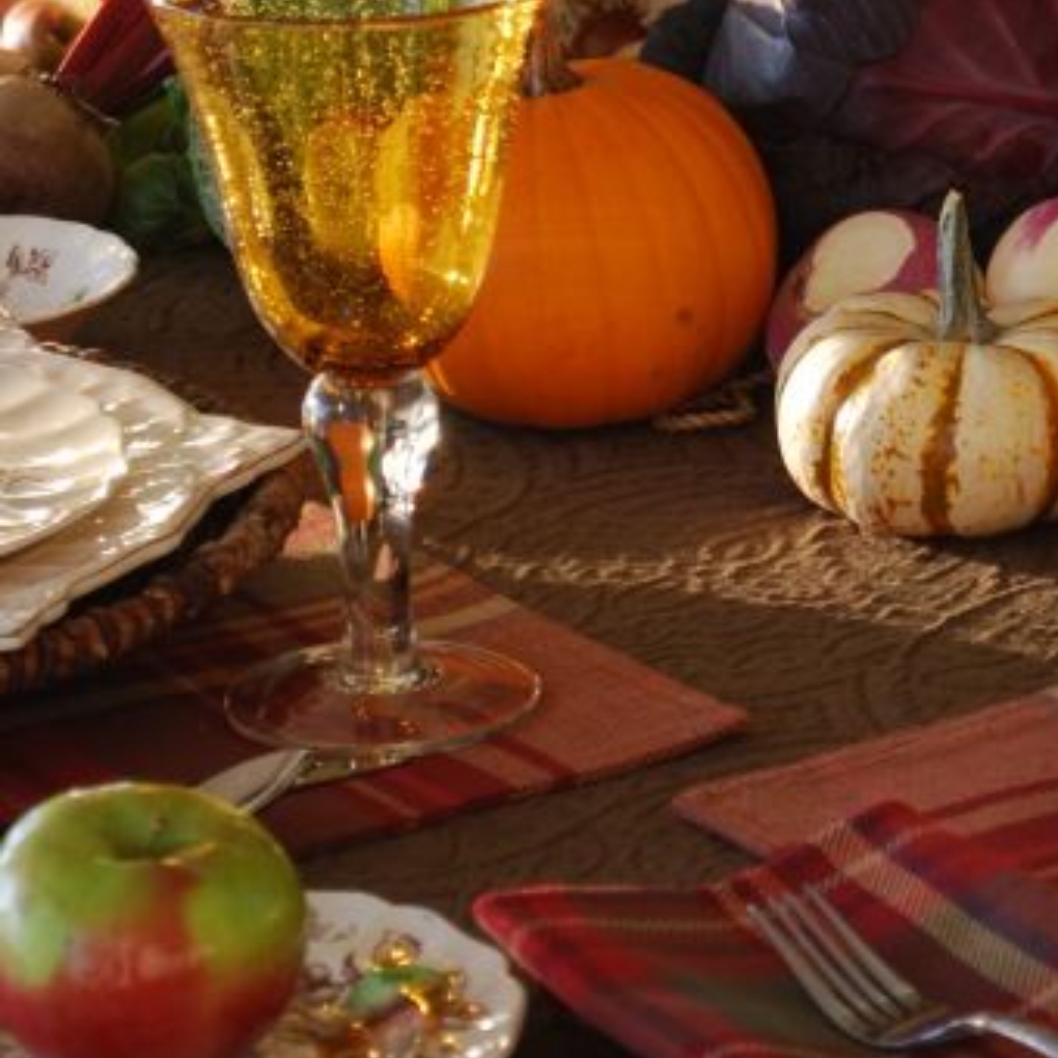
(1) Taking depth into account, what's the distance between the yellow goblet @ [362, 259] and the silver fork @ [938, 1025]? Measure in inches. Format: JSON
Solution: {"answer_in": 9.9}
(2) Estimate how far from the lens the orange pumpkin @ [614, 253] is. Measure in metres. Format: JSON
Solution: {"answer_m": 1.502}
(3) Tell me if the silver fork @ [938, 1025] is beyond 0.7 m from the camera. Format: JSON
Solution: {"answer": true}
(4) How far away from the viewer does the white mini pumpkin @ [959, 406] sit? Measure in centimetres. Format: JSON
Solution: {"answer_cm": 139.8}
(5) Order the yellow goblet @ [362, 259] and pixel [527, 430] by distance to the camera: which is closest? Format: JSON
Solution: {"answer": "yellow goblet @ [362, 259]"}
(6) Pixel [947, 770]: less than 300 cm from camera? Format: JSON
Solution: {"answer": true}
